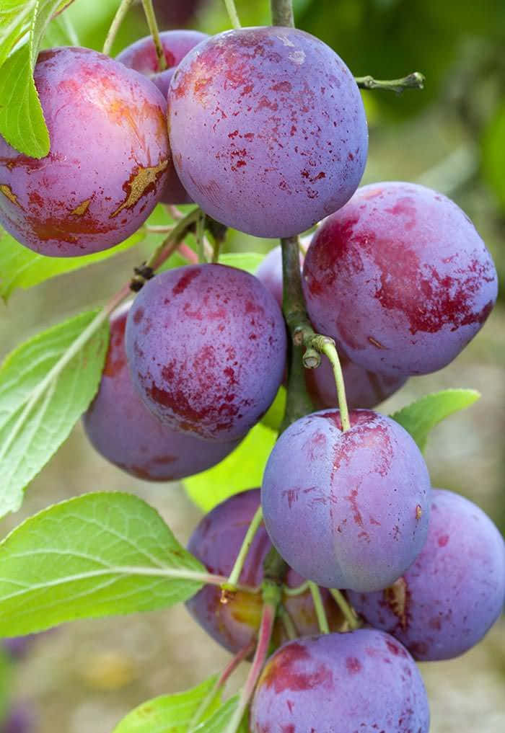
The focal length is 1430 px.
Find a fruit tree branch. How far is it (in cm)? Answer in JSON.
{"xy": [392, 83], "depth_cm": 33.5}
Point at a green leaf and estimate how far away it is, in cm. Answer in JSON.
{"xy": [433, 411], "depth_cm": 38.5}
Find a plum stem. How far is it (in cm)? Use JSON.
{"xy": [337, 381], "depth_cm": 31.5}
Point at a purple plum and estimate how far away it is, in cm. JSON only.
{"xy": [266, 130], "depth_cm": 30.6}
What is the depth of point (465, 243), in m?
0.337
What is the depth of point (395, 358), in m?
0.339
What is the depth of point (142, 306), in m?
0.345
